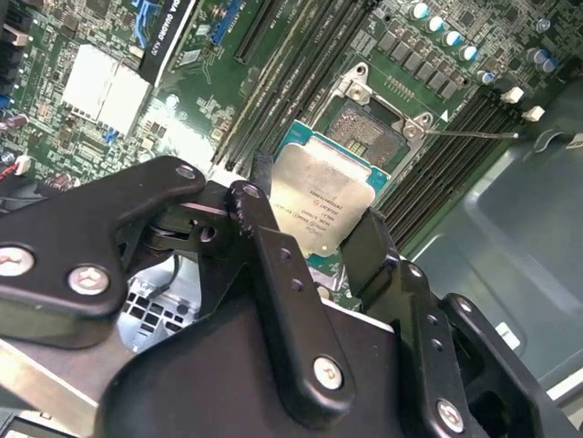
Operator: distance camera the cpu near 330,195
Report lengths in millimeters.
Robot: 143
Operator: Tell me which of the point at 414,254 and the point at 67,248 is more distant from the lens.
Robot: point at 414,254
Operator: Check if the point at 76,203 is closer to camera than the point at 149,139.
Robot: Yes.
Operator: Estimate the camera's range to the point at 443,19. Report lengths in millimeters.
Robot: 218
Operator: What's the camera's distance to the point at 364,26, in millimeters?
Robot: 220
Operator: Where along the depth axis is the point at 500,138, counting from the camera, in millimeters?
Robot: 249
